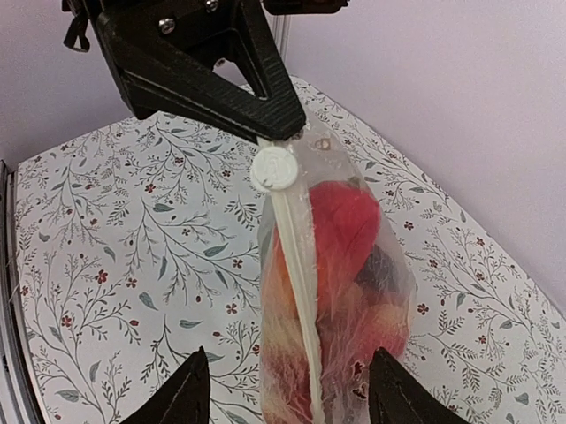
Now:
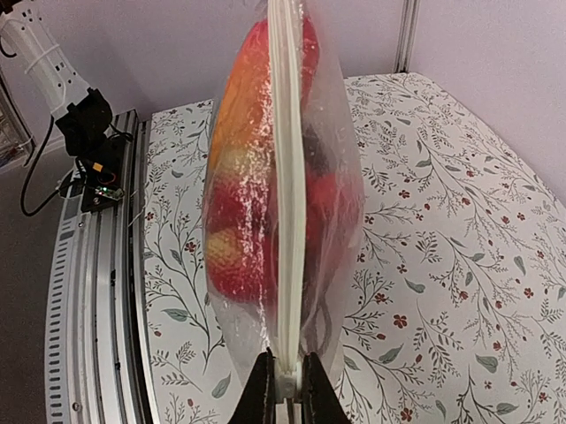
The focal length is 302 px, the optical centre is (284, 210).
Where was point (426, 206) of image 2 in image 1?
hidden
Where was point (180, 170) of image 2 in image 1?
[47, 232]
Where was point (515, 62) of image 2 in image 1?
[394, 59]
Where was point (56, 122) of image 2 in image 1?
moved
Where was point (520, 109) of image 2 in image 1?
[402, 108]
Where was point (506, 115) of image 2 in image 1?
[387, 114]
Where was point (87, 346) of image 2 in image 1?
out of view
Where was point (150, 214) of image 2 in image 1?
[25, 288]
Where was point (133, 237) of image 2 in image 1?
[15, 315]
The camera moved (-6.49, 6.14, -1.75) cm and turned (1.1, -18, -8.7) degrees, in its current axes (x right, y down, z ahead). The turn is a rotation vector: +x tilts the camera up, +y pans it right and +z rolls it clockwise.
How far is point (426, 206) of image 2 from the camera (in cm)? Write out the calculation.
In image 1: hidden, so can't triangulate
Depth by eye: about 40.8 cm
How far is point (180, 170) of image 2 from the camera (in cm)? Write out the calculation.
In image 1: (47, 232)
Lens distortion: too large to triangulate
Depth by eye: about 47.6 cm
